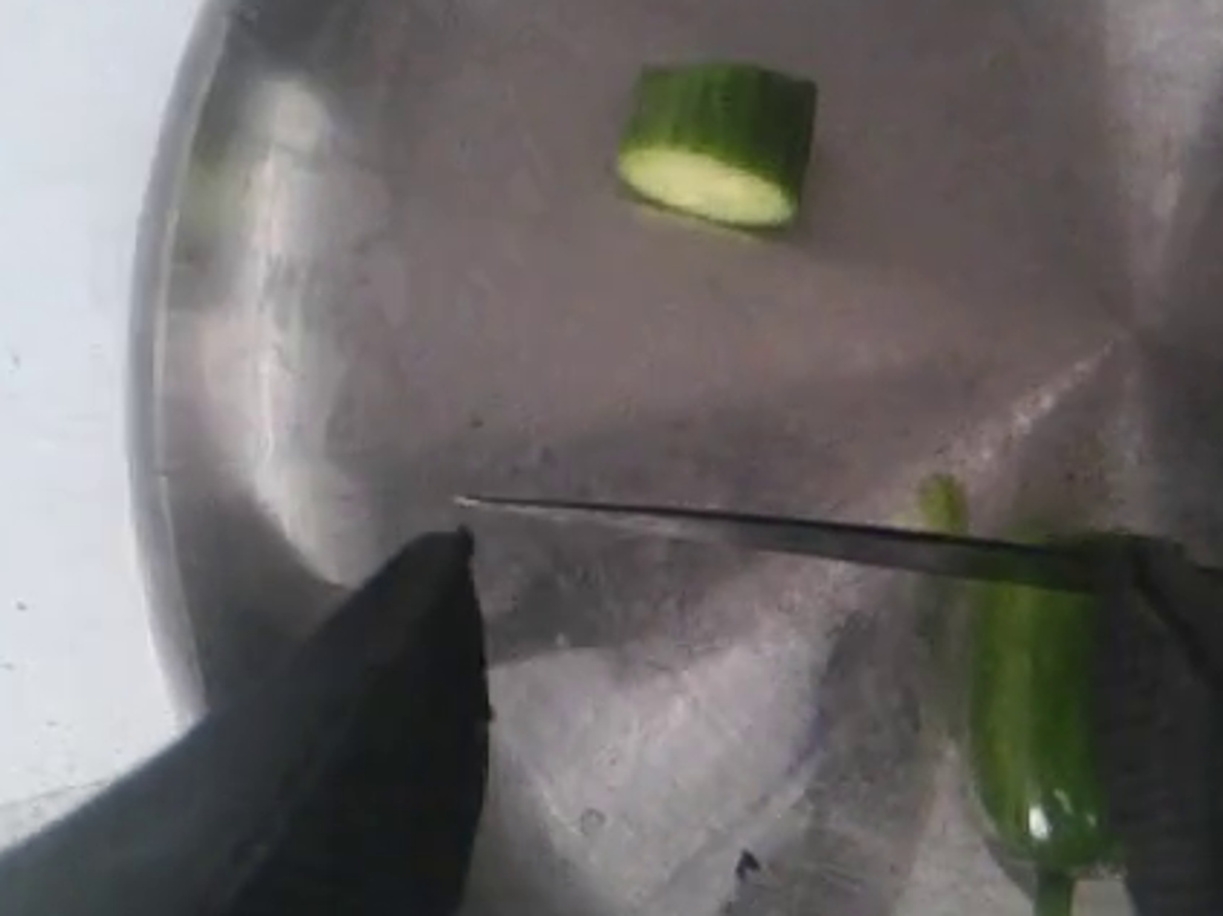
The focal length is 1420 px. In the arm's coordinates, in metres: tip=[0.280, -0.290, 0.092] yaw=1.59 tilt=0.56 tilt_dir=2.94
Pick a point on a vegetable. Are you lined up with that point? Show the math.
Vegetable: at (1030, 706)
Spot straight below the gripper: (728, 602)
Error right in the picture ≈ 0.033 m
Error up in the picture ≈ -0.011 m
Picture right, in the arm's axes = (cos(yaw), sin(yaw)) = (cos(1.59), sin(1.59)) = (-0.019, 1.000)
Picture up, in the arm's axes = (-sin(yaw), cos(yaw)) = (-1.000, -0.019)
Move = error right × picture right + error up × picture up = 0.033 × (-0.019, 1.000) + (-0.011) × (-1.000, -0.019) = (0.010, 0.033) m
Goal = tip + move = (0.280, -0.290) + (0.010, 0.033) = (0.290, -0.257) m
Distance to move = √(0.010² + 0.033²) = 0.034 m
Lined up (within 0.02 m)? 0.034 ≥ 0.02, so no
